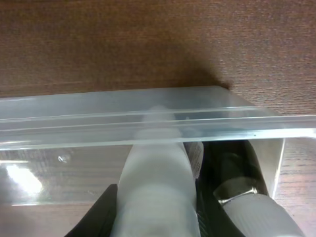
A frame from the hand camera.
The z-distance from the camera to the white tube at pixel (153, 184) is 0.081 meters.
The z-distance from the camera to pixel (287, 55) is 0.167 meters.
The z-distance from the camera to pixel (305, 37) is 0.162 meters.
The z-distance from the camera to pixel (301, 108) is 0.184 meters.
